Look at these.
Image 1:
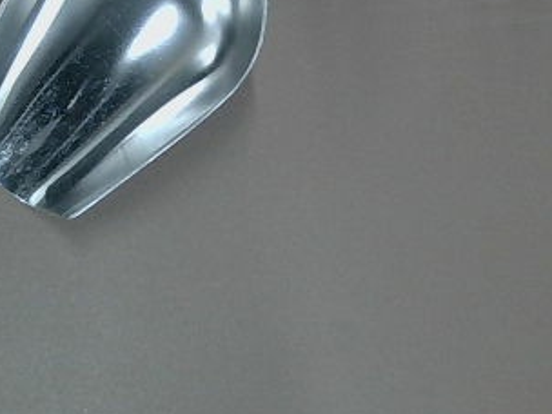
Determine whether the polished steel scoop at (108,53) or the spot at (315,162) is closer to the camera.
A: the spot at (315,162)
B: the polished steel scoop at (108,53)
B: the polished steel scoop at (108,53)
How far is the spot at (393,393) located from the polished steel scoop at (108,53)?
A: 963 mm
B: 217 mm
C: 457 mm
B: 217 mm
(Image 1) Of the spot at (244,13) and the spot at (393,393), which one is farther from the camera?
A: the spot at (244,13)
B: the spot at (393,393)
B: the spot at (393,393)
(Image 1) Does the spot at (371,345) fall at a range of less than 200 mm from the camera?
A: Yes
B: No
B: No
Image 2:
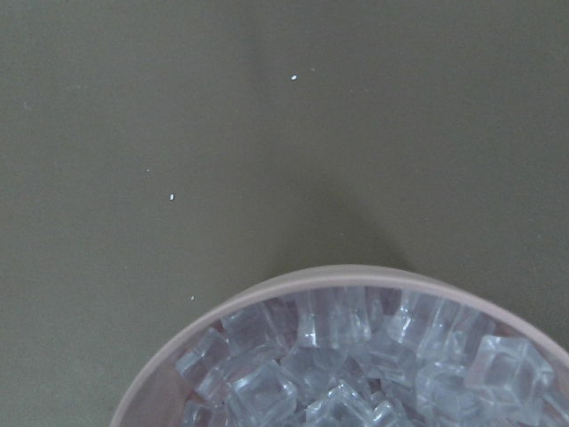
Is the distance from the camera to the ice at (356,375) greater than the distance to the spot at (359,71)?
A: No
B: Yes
A: No
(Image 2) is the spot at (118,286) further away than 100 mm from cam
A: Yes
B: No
A: Yes
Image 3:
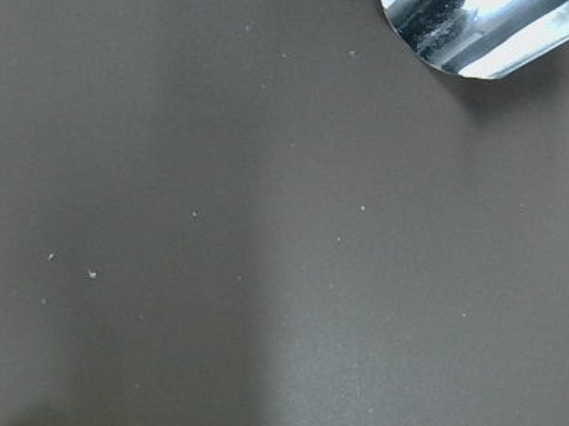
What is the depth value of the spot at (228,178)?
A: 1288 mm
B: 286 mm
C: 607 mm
B: 286 mm
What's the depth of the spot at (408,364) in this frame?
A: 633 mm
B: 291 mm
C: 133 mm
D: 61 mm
B: 291 mm
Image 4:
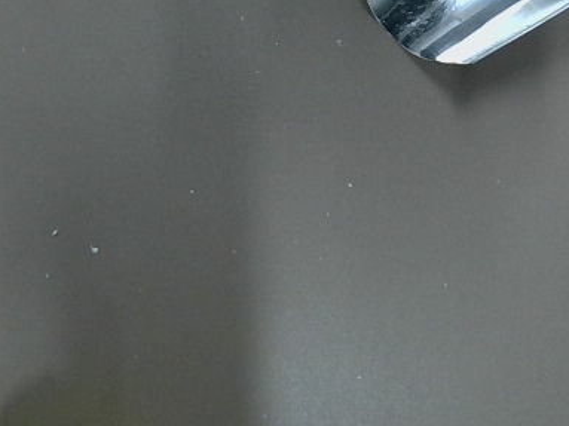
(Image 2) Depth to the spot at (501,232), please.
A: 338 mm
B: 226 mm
B: 226 mm
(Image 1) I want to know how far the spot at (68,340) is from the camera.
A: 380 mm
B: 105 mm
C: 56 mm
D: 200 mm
A: 380 mm
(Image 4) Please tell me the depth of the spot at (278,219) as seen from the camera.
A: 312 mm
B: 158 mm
A: 312 mm
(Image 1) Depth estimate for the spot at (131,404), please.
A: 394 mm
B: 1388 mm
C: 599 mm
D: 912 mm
A: 394 mm
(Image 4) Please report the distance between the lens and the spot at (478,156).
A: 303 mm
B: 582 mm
A: 303 mm
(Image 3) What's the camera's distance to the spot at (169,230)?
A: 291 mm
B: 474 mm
A: 291 mm
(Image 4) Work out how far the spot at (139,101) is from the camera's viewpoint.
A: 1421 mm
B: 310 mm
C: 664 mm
B: 310 mm
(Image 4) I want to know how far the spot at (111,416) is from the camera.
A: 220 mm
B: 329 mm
B: 329 mm
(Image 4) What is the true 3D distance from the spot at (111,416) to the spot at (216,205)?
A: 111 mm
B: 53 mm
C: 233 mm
A: 111 mm
